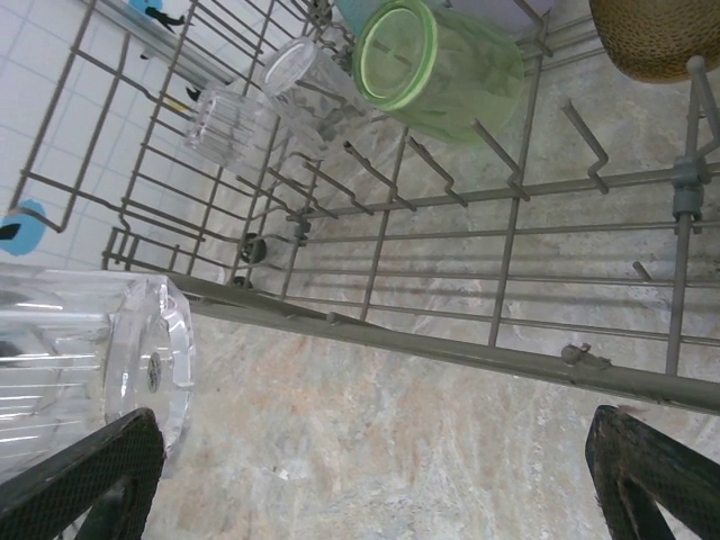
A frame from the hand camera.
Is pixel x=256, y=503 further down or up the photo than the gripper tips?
down
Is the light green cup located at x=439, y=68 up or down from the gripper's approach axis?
up
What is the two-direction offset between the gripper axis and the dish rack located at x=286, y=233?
9.6 centimetres to the left, then 10.9 centimetres down
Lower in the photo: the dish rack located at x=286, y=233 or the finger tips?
the finger tips
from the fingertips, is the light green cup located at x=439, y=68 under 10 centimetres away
no
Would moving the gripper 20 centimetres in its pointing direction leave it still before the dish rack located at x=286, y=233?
yes
